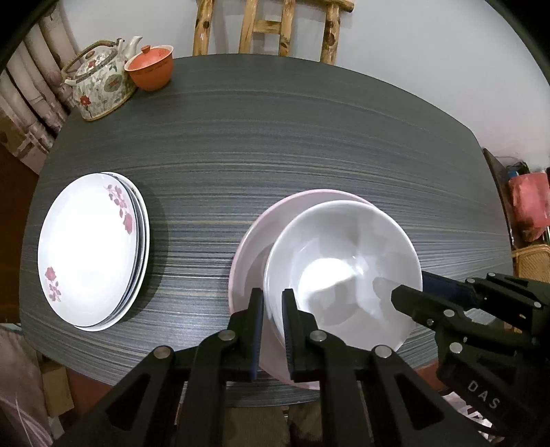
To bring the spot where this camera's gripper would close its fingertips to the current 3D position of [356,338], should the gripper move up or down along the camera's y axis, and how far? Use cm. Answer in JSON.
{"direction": "down", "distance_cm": 4.0}

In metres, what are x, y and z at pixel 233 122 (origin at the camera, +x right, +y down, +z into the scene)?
(-0.053, -0.158, 0.259)

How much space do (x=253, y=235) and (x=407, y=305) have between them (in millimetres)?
109

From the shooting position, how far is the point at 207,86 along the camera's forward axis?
0.906 feet

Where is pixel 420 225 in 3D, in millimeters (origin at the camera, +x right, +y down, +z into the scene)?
(223, -17, 259)

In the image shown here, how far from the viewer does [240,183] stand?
236 mm

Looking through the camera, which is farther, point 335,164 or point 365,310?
point 335,164

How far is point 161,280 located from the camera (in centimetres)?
19.7

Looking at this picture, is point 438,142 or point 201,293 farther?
point 438,142

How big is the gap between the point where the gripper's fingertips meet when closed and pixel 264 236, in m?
0.036

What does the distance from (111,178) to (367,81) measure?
0.514 m

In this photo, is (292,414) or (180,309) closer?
(180,309)

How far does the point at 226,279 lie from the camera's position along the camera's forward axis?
20.7 cm

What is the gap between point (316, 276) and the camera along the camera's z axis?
0.478 feet

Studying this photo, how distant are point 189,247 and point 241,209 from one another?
0.070 m

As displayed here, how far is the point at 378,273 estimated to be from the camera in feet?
0.470

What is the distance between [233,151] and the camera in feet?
0.808

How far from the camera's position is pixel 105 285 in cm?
16.8

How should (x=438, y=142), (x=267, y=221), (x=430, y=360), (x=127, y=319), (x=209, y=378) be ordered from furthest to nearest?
(x=438, y=142), (x=430, y=360), (x=127, y=319), (x=267, y=221), (x=209, y=378)

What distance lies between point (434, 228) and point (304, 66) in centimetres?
39.1

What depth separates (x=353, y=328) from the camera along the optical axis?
13.9cm

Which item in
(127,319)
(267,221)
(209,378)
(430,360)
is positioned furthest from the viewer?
(430,360)

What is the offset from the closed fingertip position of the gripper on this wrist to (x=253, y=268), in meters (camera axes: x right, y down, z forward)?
(-0.011, -0.015, 0.002)

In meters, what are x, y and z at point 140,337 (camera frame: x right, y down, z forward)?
(-0.142, 0.109, 0.178)

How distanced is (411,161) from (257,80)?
11.82 inches

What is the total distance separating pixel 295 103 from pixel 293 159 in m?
0.117

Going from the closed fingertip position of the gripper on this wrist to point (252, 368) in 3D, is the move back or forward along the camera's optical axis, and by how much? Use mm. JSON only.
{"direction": "back", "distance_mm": 67}
